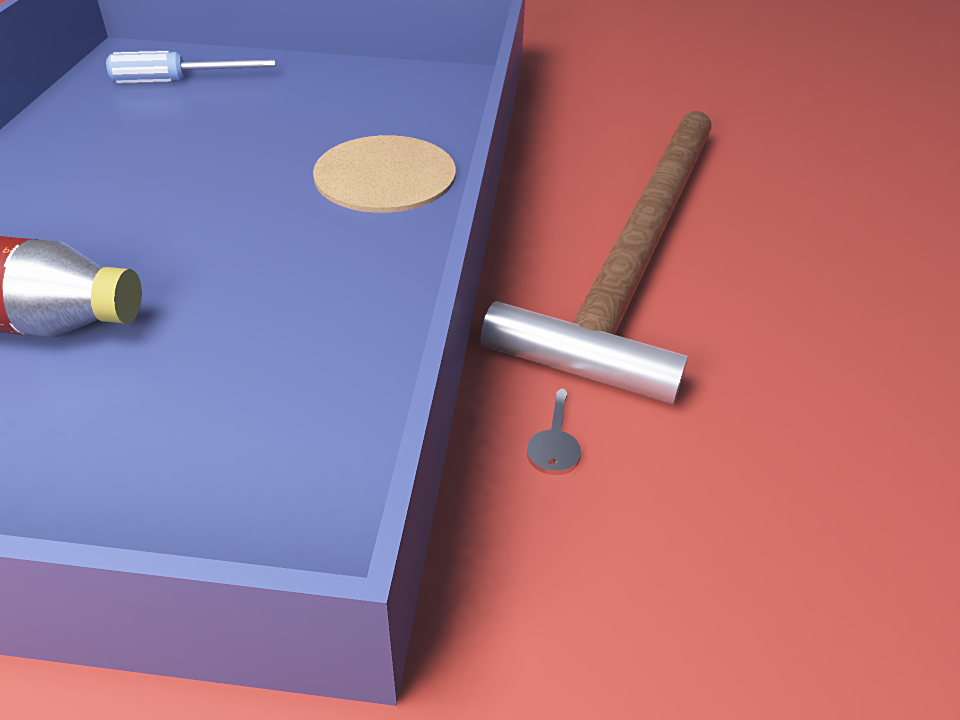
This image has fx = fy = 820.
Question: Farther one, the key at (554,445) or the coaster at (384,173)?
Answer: The coaster.

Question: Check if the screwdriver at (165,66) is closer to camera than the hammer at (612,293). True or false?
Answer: False.

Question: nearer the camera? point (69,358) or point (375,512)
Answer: Point (375,512).

